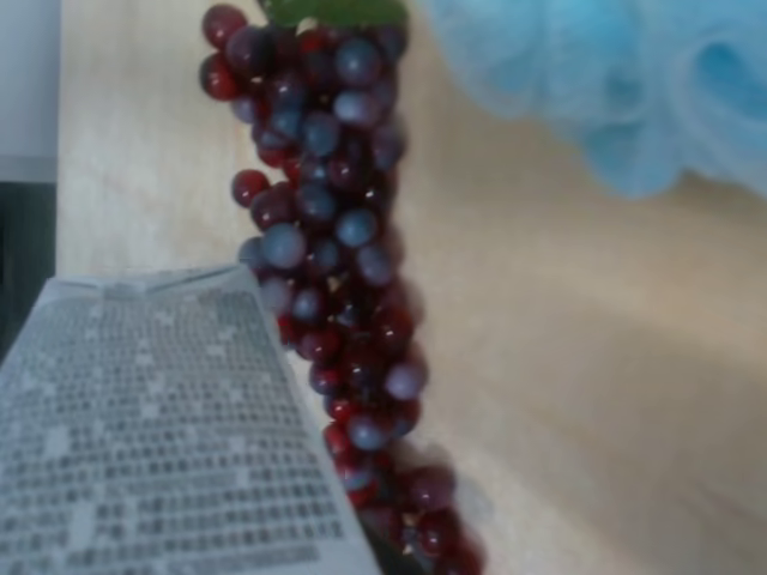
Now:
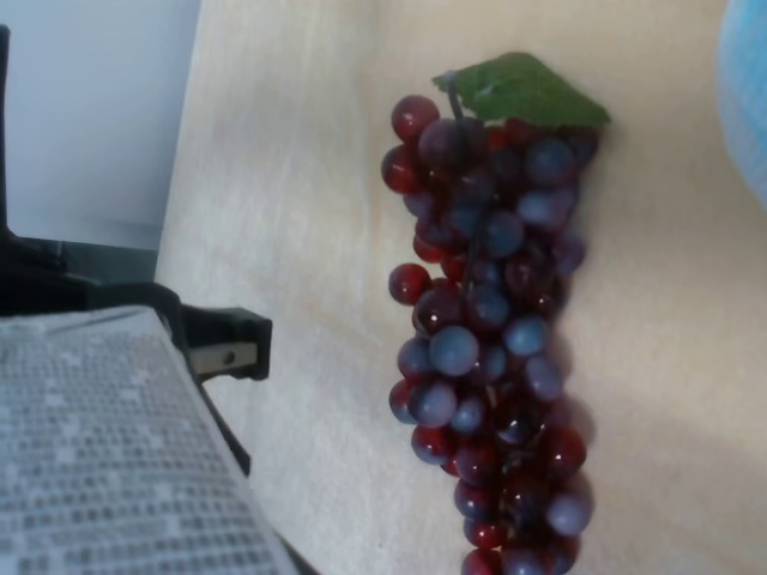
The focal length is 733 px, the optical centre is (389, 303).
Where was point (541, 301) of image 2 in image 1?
[368, 195]
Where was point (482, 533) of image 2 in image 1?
[339, 407]
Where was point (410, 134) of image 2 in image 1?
[220, 42]
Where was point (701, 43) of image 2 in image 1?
out of view
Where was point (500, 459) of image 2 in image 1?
[343, 340]
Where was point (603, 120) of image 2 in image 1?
[402, 16]
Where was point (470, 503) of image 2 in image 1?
[322, 382]
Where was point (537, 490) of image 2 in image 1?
[372, 363]
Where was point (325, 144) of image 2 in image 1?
[176, 72]
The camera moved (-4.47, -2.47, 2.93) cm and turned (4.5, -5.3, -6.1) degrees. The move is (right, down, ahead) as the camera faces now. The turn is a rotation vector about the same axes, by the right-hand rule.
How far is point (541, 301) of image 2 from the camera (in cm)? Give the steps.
In image 1: (368, 195)
Lens distortion: small
With the camera's turn undone = (368, 195) rotated by (-4.5, 5.3, 6.1) degrees = (444, 255)
Disparity in x = 444 - 541 = -97 px
Pixels from centre = 444 - 389 = 55 px
Depth = (focal length * move right - pixels from centre * move ahead) / disparity = (733 * (-4.47) - 55 * 2.93) / (-97) = (-3276.51 - 161.15) / (-97) = -3437.66 / (-97) = 35.4 cm
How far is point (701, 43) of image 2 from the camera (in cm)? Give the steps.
In image 1: out of view, so can't triangulate
Estimated depth ~ 31.3 cm
